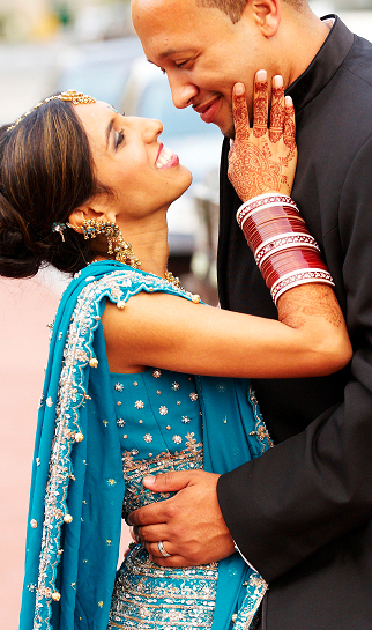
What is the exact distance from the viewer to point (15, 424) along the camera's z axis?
7.78m

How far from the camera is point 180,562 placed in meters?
2.18

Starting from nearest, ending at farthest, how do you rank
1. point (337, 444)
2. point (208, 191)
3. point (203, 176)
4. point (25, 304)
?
1. point (337, 444)
2. point (208, 191)
3. point (203, 176)
4. point (25, 304)

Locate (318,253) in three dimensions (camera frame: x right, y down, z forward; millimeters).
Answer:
(241, -111, 2060)

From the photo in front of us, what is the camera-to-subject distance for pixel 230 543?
2.16 metres

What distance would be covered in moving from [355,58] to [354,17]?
86.8ft

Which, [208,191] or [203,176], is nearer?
[208,191]

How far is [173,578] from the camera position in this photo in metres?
2.22

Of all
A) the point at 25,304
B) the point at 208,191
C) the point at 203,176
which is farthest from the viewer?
the point at 25,304

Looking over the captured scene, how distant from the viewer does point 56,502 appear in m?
2.12

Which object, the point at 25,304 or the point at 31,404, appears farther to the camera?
the point at 25,304

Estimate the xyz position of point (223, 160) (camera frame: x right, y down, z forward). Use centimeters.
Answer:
(8, -33, 240)

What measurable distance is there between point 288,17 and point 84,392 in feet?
2.68

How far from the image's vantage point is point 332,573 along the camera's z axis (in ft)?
6.81

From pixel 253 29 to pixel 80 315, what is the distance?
24.9 inches

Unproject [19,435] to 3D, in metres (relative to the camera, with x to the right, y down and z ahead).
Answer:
(-1.14, 0.82, 7.59)

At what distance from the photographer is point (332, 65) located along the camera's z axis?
7.06 ft

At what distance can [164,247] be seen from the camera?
2.49 meters

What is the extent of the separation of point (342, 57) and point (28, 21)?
81.5 metres

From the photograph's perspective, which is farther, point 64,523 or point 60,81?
point 60,81

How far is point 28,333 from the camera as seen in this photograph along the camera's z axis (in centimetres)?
1073

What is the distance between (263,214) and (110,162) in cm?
43

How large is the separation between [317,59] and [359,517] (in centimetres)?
86
